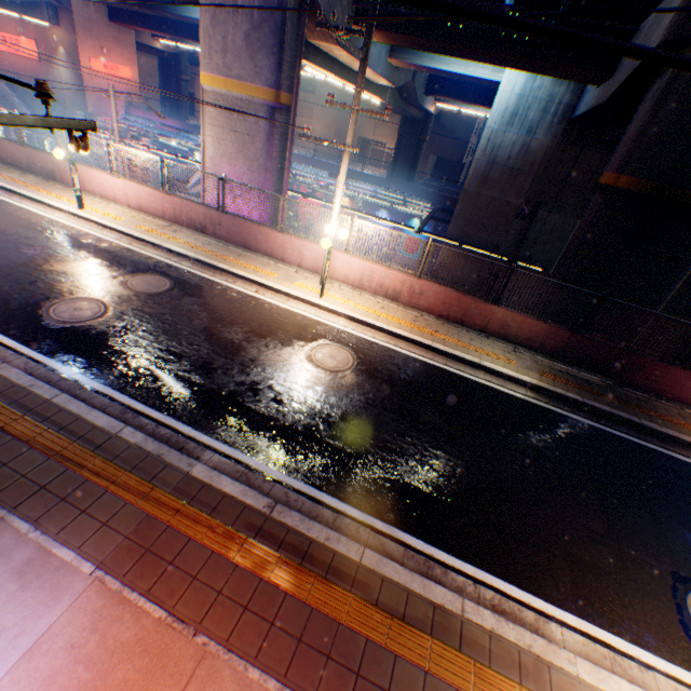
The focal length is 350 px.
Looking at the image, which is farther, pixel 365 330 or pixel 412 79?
pixel 412 79

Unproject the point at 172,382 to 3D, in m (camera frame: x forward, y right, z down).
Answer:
(6.84, -3.43, 0.74)

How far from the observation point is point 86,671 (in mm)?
3252

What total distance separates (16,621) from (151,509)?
1455 mm

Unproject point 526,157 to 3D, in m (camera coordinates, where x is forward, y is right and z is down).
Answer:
(17.70, 9.27, -9.65)

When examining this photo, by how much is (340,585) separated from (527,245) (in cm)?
2025

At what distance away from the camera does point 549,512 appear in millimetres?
6145

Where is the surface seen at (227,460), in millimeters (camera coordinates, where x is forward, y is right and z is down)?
(5645, -1931, 1879)

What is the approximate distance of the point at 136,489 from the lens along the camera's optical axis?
474 cm

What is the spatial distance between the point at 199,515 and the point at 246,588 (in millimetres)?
1144

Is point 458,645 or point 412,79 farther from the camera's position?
point 412,79

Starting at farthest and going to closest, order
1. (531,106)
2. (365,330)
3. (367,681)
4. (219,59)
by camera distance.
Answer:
(531,106) > (219,59) > (365,330) > (367,681)

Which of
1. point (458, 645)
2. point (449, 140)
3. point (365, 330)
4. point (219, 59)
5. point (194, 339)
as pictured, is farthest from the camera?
point (449, 140)

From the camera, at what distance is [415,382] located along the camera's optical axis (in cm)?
855

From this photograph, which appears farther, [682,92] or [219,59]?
[219,59]

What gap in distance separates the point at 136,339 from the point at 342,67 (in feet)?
55.4

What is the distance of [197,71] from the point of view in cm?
5319

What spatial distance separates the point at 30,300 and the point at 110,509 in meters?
6.44

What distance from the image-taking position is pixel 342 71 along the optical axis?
17.0 metres

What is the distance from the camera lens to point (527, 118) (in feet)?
55.8

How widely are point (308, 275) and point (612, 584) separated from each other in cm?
1068

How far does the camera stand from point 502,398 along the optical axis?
8.77m

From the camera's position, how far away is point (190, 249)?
39.1 feet
